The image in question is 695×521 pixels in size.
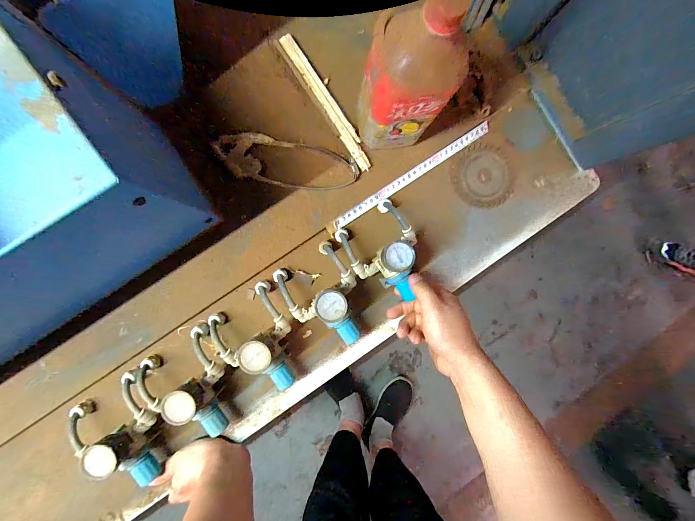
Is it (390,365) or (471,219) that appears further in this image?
(390,365)

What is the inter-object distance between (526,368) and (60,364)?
1224 mm

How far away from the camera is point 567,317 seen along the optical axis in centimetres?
103.7

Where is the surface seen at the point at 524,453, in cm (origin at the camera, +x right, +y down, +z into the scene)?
(17.4, 19.0, 29.1)

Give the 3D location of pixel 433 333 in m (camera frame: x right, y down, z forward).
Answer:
(0.104, 0.089, 0.358)

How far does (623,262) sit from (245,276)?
1.242m

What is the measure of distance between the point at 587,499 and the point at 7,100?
0.546m

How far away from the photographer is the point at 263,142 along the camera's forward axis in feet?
1.336

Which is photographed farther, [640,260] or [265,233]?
[640,260]

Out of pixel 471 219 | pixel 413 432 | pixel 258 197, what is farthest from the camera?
pixel 413 432

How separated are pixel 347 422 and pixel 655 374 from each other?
1.117 m

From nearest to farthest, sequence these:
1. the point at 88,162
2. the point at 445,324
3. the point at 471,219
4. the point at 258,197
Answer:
the point at 88,162 → the point at 445,324 → the point at 258,197 → the point at 471,219

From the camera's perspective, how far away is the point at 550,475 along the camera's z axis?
10.96 inches

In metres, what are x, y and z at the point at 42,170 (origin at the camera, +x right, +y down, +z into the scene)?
(-0.200, -0.059, 0.194)

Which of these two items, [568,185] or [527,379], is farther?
[527,379]

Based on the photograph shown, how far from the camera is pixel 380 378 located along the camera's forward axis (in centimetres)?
101.1

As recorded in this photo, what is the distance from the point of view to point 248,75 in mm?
415

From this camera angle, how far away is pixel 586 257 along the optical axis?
1.018 metres

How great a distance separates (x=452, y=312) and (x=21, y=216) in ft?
1.294

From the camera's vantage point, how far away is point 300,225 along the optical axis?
0.442 metres

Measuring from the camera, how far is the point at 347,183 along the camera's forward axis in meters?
0.436

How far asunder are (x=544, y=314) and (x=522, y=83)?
33.80 inches

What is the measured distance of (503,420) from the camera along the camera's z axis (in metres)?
0.305
